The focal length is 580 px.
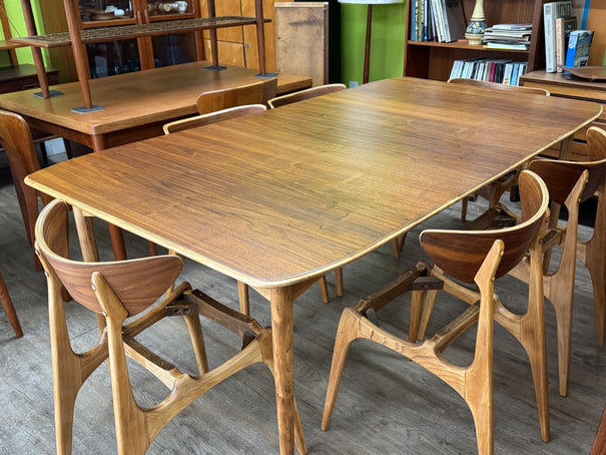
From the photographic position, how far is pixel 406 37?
3.65 m

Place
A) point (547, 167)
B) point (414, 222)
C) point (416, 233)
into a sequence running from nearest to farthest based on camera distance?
point (414, 222)
point (547, 167)
point (416, 233)

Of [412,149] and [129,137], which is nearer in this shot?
[412,149]

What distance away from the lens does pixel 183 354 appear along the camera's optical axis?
2102 millimetres

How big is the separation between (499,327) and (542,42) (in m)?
1.83

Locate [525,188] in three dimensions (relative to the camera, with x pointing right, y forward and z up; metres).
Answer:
(0.58, 1.50, 0.10)

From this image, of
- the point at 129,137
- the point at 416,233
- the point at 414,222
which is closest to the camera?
the point at 414,222

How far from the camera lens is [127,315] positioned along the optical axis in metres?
1.23

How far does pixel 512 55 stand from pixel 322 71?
3.88 ft

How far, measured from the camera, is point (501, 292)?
2.43 m

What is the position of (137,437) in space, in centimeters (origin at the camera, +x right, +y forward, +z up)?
(-36, 128, -46)

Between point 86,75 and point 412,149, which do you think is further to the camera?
point 86,75

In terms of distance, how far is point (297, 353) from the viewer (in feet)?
6.81

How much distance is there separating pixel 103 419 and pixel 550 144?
5.34 ft

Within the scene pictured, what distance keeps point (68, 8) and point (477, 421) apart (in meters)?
2.02

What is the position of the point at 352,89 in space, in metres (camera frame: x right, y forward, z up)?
(0.22, 2.57, 0.61)

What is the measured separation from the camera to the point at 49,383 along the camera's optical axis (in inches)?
77.9

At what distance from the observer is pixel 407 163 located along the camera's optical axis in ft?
5.34

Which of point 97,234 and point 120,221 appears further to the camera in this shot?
point 97,234

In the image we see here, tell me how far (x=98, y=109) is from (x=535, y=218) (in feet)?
5.92

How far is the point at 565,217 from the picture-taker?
322 cm

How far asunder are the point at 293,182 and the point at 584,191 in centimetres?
89

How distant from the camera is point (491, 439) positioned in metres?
1.38
